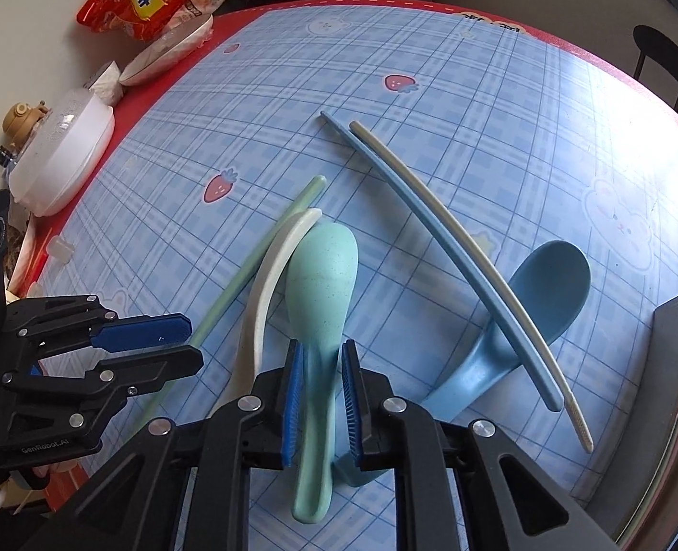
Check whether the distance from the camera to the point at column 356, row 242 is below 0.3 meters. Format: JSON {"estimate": true}
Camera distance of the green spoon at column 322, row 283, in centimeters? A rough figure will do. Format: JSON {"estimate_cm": 13}
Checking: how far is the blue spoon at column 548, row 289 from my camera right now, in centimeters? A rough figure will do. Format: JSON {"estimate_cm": 11}
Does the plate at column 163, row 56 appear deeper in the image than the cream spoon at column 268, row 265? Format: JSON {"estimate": true}
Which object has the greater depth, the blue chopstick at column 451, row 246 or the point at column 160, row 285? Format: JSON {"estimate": "point at column 160, row 285"}
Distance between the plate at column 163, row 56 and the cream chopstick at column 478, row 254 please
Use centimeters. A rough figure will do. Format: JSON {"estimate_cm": 49}
